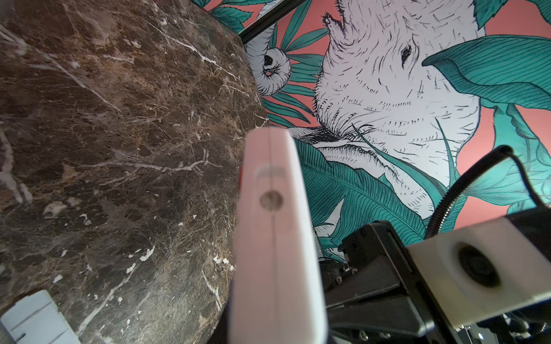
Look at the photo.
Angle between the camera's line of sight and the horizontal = 24°
